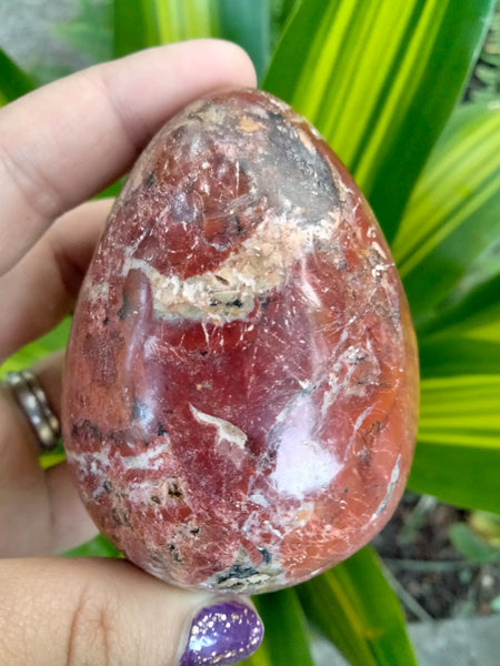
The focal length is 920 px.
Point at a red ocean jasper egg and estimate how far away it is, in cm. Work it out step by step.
Position in the image: (241, 356)
Endpoints: (232, 592), (241, 90)
Apparent size = sqrt((241 - 232)^2 + (592 - 90)^2) = 502 px
Physical size ≈ 7.5 cm
Depth = focal length * physical size / apparent size = 920 * 7.5 / 502 = 13.7 cm
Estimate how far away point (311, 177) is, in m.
0.14
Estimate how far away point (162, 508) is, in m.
0.14
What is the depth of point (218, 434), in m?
0.13
